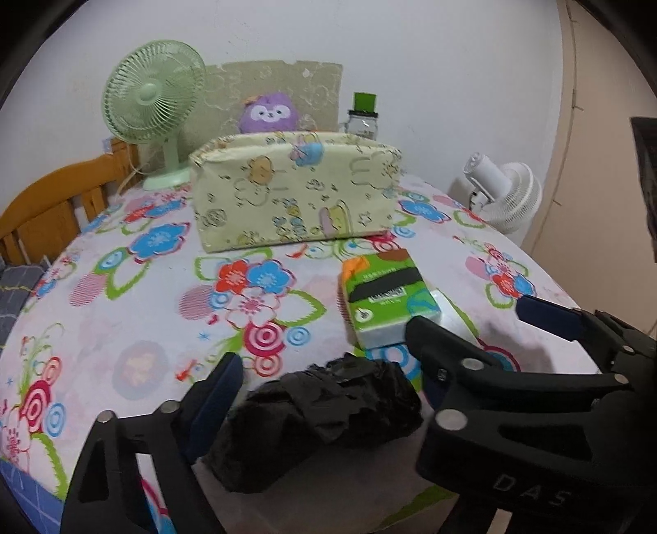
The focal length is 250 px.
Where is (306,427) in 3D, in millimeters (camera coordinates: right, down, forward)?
(-9, 50, 80)

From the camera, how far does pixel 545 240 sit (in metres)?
0.911

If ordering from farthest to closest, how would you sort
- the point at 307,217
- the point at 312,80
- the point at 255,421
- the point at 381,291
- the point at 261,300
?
the point at 312,80
the point at 307,217
the point at 261,300
the point at 381,291
the point at 255,421

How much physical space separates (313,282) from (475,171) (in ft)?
2.306

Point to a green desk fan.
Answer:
(151, 95)

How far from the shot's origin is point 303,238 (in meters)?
0.247

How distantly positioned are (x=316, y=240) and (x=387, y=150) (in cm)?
11.6

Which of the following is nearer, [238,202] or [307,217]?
[238,202]

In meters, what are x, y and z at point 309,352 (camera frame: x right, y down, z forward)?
(-0.014, 0.041, 0.154)

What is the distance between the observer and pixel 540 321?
0.126 metres

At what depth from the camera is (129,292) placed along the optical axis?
179mm

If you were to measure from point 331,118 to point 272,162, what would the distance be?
1.768ft

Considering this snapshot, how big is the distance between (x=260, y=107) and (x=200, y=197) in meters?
0.444

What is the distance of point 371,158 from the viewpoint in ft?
0.688

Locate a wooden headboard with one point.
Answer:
[53,205]

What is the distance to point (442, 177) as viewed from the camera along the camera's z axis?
776 mm

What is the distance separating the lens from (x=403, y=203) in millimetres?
370

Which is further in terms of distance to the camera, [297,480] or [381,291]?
[381,291]

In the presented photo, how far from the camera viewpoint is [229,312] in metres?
0.173
